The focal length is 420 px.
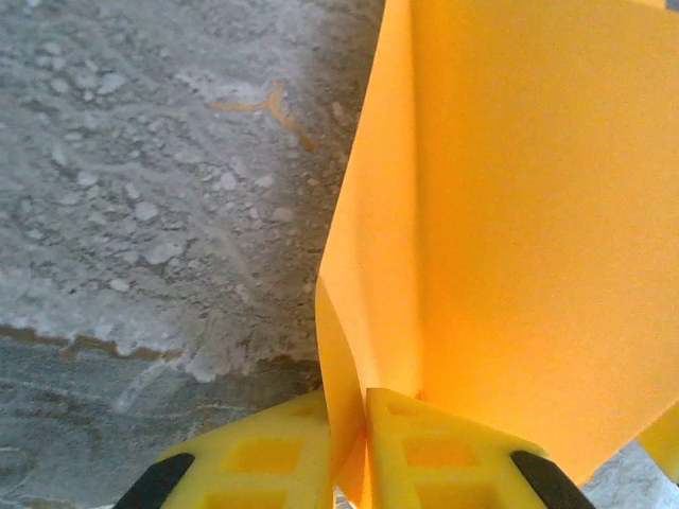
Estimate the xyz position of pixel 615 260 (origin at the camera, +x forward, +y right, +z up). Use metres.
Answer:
(0.086, 0.056, -0.001)

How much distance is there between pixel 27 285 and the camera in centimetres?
6.4

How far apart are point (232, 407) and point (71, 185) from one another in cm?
5.4

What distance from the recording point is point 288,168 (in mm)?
79

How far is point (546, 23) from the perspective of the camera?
0.079 metres

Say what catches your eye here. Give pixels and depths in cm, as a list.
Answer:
- orange paper [509, 212]: 8.8 cm

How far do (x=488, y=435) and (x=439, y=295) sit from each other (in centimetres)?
3.4

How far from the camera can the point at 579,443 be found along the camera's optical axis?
0.288 feet

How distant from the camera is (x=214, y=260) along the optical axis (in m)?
0.078

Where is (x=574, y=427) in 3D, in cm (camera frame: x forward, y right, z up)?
(8.7, 4.9, -3.6)

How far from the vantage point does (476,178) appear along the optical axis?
8.7 cm

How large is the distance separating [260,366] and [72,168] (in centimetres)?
5.2

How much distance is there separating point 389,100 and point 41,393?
82mm

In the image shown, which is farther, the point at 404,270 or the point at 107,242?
the point at 404,270

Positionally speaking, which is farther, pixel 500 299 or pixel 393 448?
pixel 500 299

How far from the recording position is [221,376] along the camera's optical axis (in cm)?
8.6

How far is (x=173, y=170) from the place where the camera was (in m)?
0.069
